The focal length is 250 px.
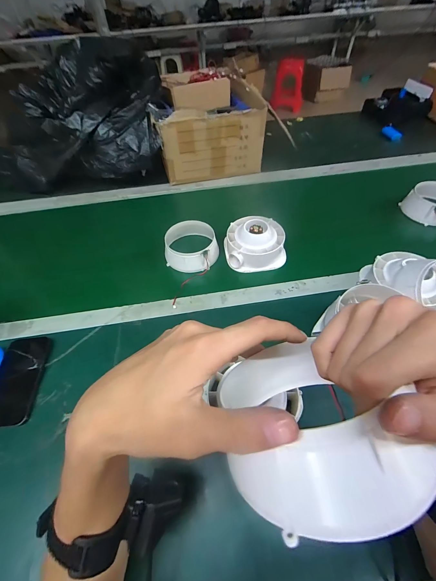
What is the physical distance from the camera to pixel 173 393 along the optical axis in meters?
0.140

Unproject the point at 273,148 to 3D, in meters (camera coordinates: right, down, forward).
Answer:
(0.211, -0.538, 0.968)

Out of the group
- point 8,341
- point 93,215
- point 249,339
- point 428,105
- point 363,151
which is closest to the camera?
point 249,339

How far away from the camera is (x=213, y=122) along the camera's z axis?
655 millimetres

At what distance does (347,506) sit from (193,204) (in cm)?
76.7

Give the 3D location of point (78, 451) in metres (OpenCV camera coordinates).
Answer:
(-0.084, 0.097, 0.146)

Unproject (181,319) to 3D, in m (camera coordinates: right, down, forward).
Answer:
(-0.074, 0.057, 0.489)

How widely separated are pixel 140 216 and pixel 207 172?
0.242m

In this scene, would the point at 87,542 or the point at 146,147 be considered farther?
the point at 146,147

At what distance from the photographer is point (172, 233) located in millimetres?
573

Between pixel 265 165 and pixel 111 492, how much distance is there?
1078mm

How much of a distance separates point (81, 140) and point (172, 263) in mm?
427

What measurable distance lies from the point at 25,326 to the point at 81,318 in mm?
115

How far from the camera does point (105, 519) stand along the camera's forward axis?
0.179 m

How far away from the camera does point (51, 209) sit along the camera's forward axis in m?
0.722

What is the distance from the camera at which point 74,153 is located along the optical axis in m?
0.699

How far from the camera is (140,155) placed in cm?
67.3

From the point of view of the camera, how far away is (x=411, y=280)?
413mm

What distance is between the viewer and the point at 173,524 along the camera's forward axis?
11.25 inches

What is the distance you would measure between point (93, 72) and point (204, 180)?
0.348m

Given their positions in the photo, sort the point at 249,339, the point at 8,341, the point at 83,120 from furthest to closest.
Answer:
1. the point at 83,120
2. the point at 8,341
3. the point at 249,339

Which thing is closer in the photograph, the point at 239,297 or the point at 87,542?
the point at 87,542
